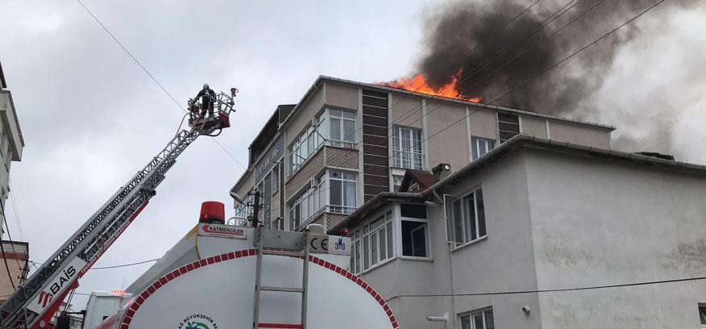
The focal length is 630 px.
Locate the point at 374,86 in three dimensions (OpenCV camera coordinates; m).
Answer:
(1.08, -3.92, 31.98)

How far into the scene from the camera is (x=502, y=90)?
35500 mm

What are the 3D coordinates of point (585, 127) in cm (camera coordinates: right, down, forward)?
(1308, -211, 3569)

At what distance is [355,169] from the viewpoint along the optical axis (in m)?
30.0

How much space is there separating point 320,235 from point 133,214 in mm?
15008

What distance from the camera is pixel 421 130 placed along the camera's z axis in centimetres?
3209

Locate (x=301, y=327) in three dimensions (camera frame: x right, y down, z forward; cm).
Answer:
(-55, 174, 674)

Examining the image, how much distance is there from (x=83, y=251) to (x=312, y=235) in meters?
14.4

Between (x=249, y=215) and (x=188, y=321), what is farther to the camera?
(x=249, y=215)

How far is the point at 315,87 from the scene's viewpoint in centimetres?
3106

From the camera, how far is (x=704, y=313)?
16.6 m

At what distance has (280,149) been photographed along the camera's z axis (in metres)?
36.6

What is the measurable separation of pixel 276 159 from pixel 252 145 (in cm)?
743

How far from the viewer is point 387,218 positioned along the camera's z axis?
67.3 feet

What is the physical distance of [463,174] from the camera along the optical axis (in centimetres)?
1828

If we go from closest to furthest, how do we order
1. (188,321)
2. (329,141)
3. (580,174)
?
(188,321) < (580,174) < (329,141)

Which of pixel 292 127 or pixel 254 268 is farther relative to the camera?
pixel 292 127

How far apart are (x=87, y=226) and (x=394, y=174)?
15390mm

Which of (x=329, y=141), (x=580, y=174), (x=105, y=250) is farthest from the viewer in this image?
(x=329, y=141)

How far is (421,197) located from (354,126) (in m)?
11.7

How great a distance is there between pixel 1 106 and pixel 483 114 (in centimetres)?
2517

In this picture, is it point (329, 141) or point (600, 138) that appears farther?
point (600, 138)

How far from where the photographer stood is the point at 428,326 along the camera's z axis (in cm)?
1880
